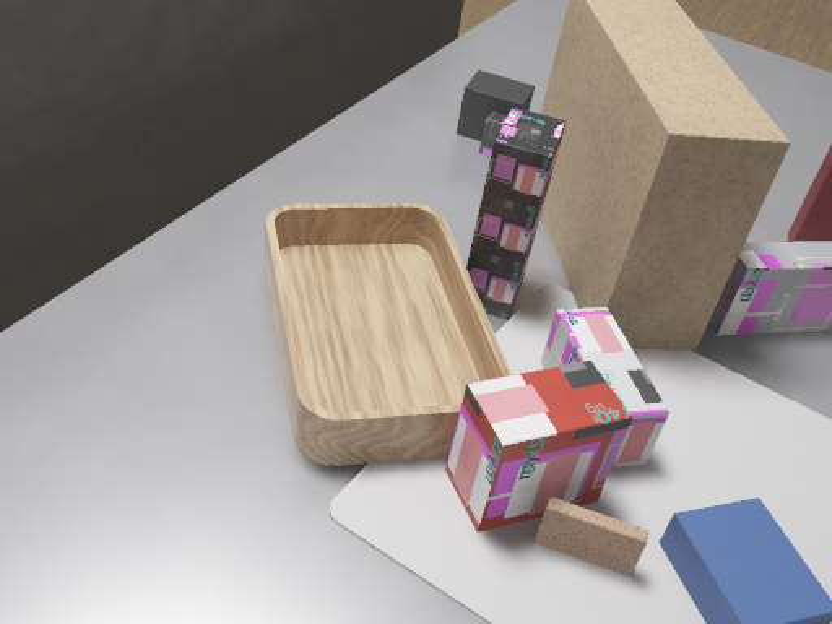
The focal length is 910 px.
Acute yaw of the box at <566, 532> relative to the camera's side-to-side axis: 18 deg
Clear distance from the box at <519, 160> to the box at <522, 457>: 133 millimeters
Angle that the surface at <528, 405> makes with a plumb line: 90 deg
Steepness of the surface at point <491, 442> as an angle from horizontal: 89 deg
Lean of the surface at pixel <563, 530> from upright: 0 deg
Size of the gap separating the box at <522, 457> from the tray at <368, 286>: 8 millimeters
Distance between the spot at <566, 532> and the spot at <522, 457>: 60 millimeters
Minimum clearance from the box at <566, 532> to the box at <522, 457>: 9 millimeters
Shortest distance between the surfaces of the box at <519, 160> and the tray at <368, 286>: 4 millimeters
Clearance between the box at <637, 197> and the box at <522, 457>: 112 millimeters
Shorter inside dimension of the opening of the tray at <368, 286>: 132 millimeters
